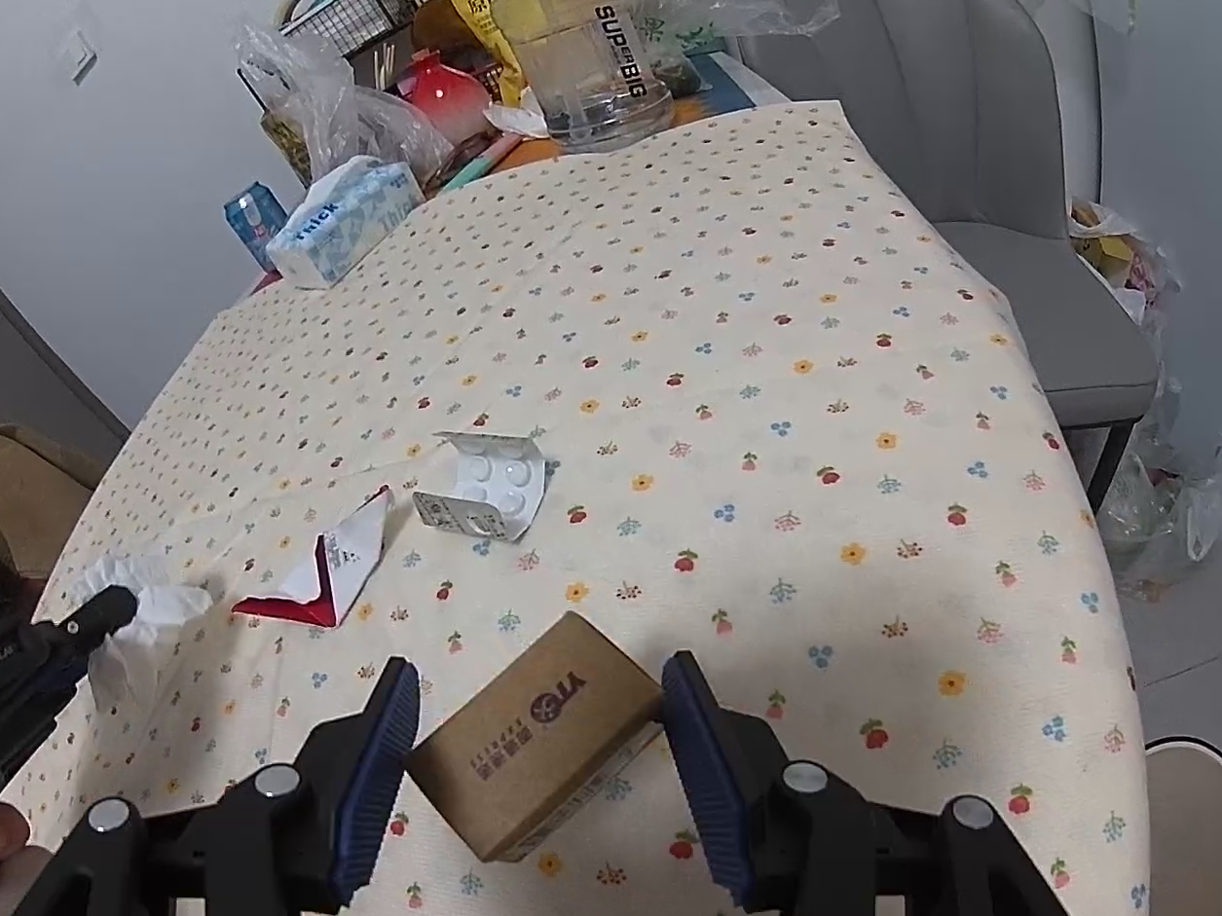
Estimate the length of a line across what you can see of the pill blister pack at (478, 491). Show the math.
Real size ≈ 4.0 cm
Edges: (474, 536), (485, 434)
Apparent size = √((485 − 474)² + (536 − 434)²) = 103 px
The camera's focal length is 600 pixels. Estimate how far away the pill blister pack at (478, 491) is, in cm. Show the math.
Distance from the camera = focal length × real size ÷ apparent size = 600 × 4.0 ÷ 103 = 23.3 cm
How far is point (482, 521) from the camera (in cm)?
21.5
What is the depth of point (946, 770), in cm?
11.4
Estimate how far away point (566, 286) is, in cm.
32.0
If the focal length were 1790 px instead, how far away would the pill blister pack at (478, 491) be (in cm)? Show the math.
Distance from the camera = focal length × real size ÷ apparent size = 1790 × 4.0 ÷ 103 = 69.5 cm
